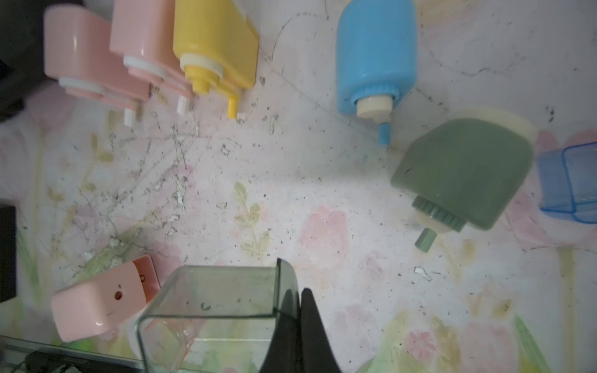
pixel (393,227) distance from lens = 218mm.
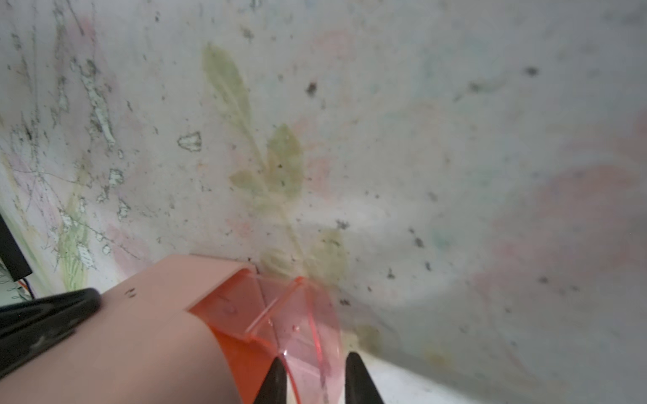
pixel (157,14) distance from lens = 92mm.
